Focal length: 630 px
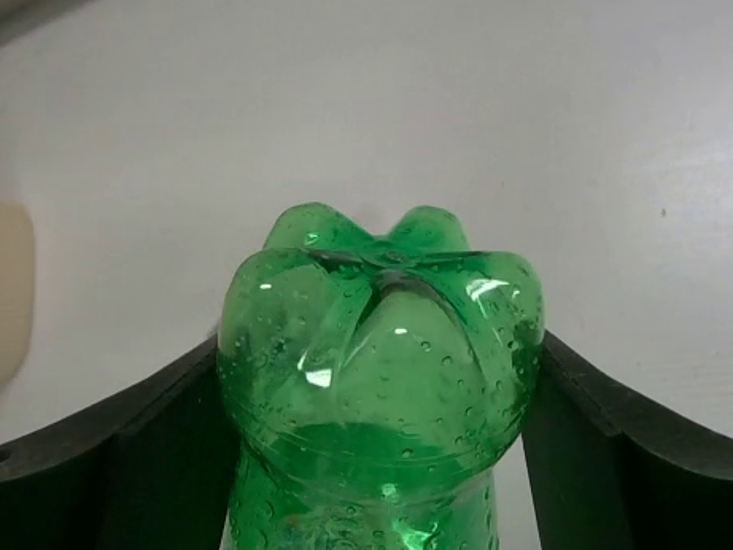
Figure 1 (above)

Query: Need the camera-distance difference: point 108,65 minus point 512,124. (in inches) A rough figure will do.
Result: ~9 in.
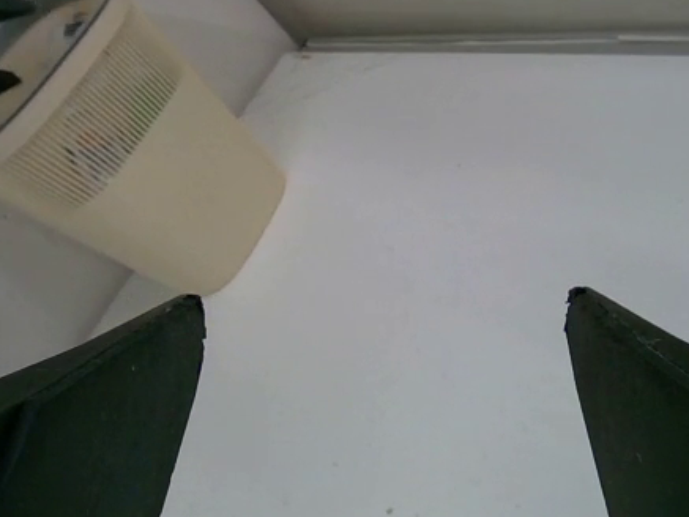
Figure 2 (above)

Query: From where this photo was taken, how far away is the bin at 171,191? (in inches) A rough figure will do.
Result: ~26 in.
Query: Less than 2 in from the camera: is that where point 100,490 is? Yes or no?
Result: No.
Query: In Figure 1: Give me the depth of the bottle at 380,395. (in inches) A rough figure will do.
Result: ~4 in.
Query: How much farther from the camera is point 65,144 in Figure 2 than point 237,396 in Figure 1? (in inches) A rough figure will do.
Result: 18 in.
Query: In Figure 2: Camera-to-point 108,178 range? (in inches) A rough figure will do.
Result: ~24 in.
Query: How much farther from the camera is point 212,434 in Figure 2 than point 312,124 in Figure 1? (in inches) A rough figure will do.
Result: 6 in.
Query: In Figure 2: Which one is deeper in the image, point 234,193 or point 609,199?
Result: Point 234,193.
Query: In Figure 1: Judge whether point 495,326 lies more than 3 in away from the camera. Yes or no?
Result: Yes.
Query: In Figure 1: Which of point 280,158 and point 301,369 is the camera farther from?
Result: Point 280,158.
